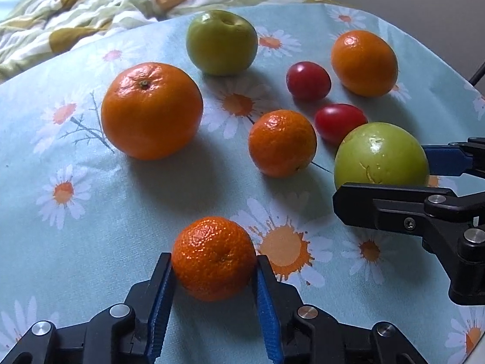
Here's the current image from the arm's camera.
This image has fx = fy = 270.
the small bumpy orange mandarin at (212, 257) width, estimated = 3 centimeters
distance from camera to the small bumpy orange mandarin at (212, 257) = 10 centimeters
